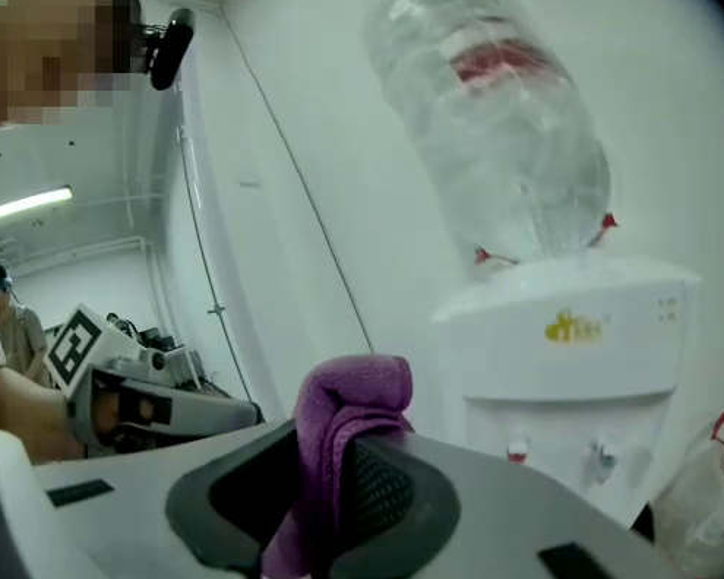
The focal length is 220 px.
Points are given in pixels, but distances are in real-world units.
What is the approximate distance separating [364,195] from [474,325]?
1.497ft

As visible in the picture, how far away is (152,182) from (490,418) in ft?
12.823

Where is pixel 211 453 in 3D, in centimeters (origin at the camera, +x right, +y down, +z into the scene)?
(-4.8, 5.5, 5.1)

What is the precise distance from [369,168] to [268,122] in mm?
536

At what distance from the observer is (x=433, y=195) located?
0.465 metres

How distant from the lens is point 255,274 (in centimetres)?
72.2

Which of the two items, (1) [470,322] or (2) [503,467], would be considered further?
(1) [470,322]

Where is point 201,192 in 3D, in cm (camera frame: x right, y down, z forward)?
(-55.0, -35.9, 62.4)

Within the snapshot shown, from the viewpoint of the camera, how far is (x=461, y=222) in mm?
303

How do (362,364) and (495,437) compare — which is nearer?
(362,364)

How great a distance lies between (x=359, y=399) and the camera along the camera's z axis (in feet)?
0.281

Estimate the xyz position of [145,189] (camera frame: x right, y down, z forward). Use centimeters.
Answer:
(-296.9, -152.4, 211.0)

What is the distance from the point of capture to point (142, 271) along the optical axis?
2662mm

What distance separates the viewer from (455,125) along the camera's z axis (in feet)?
0.706

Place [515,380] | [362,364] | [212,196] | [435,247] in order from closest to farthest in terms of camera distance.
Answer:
1. [362,364]
2. [515,380]
3. [435,247]
4. [212,196]

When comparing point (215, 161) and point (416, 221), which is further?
point (215, 161)

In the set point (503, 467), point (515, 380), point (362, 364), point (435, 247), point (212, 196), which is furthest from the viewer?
point (212, 196)

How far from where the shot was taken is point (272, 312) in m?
0.740

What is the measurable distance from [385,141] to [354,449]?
1.958ft

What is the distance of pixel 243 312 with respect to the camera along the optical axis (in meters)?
0.676

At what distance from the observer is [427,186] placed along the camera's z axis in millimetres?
467

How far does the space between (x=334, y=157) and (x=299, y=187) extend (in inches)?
6.77

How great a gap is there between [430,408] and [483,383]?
41.9cm
